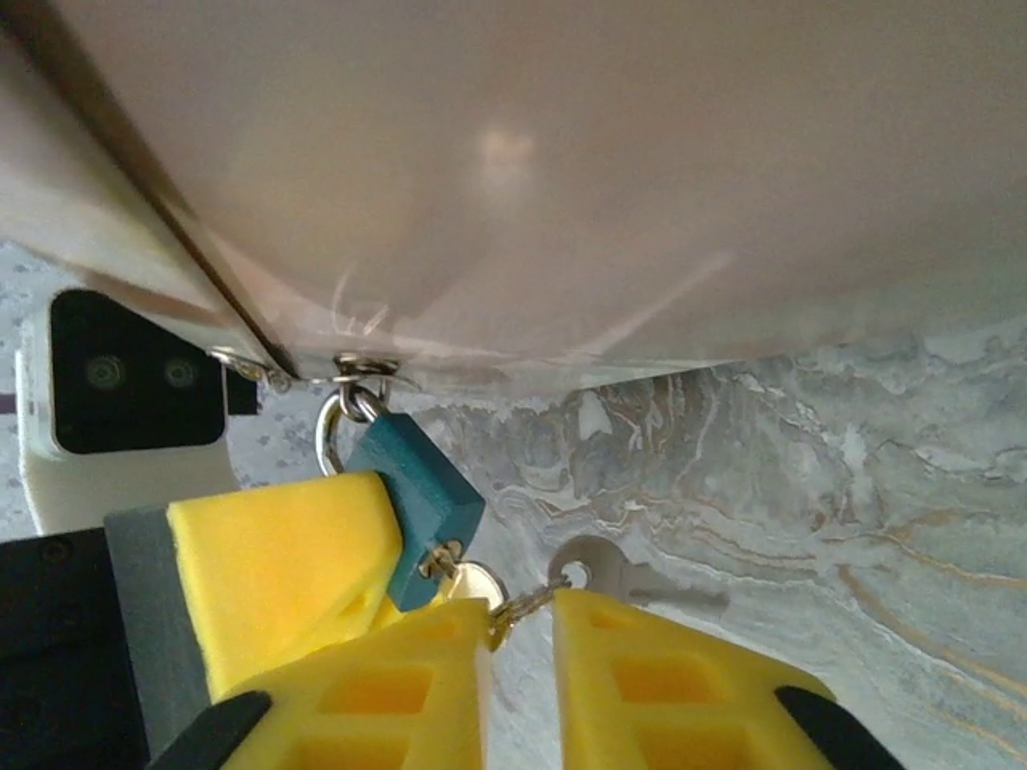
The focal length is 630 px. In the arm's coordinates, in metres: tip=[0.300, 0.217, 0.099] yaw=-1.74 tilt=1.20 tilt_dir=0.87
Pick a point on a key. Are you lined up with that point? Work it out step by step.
Key: pixel (467, 586)
Where the gripper would land if lowered straight down: (891, 561)
Error right in the image: about -0.012 m
Error up in the image: about 0.003 m
Image right, in the arm's axes = (cos(yaw), sin(yaw)) = (cos(-1.74), sin(-1.74)) = (-0.168, -0.986)
Image up, in the arm's axes = (-sin(yaw), cos(yaw)) = (0.986, -0.168)
Move = error right * image right + error up * image up = -0.012 * (-0.168, -0.986) + 0.003 * (0.986, -0.168) = (0.005, 0.011) m
Target = tip + move = (0.300, 0.217) + (0.005, 0.011) = (0.305, 0.228) m
Distance to move = sqrt(0.005^2 + 0.011^2) = 0.012 m
Lined up (within 0.02 m)? 0.012 < 0.02, so yes
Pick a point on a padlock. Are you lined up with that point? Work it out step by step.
Padlock: pixel (419, 506)
Where the gripper would land if lowered straight down: (891, 561)
Error right in the image: about -0.014 m
Error up in the image: about 0.016 m
Image right, in the arm's axes = (cos(yaw), sin(yaw)) = (cos(-1.74), sin(-1.74)) = (-0.168, -0.986)
Image up, in the arm's axes = (-sin(yaw), cos(yaw)) = (0.986, -0.168)
Move = error right * image right + error up * image up = -0.014 * (-0.168, -0.986) + 0.016 * (0.986, -0.168) = (0.018, 0.011) m
Target = tip + move = (0.300, 0.217) + (0.018, 0.011) = (0.318, 0.228) m
Distance to move = sqrt(0.018^2 + 0.011^2) = 0.021 m
Lined up (within 0.02 m)? 0.021 >= 0.02, so no
